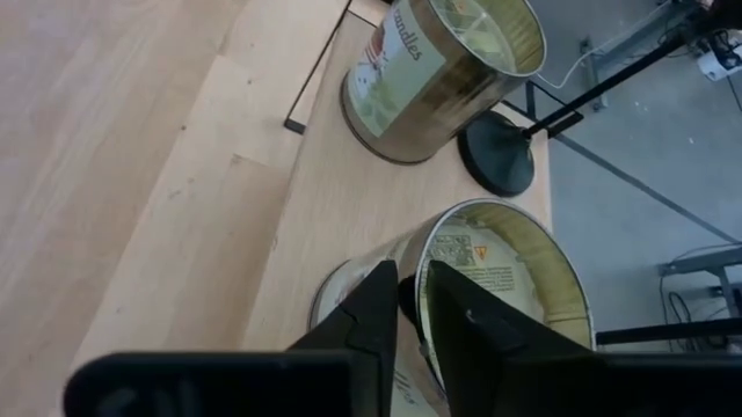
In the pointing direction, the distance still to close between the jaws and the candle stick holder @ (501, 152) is 16.8cm.
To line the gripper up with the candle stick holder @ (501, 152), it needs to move 8.0cm right.
